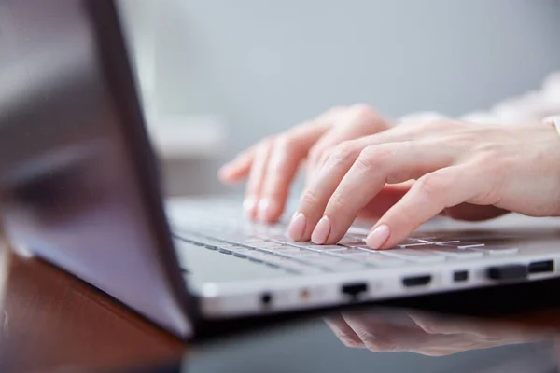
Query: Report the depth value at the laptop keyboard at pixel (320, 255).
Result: 0.424 m
